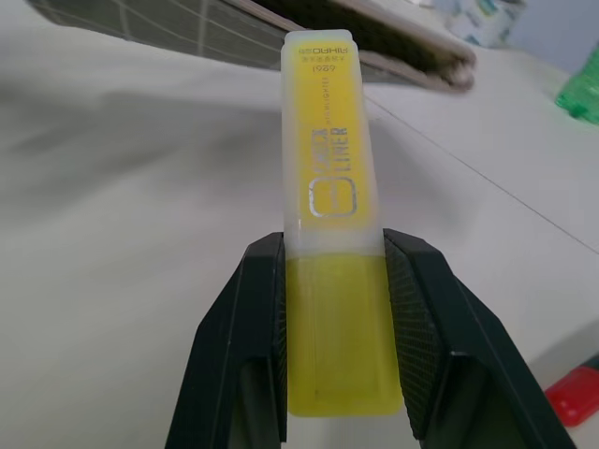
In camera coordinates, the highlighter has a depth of 8 centimeters.
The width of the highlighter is 2 centimeters.
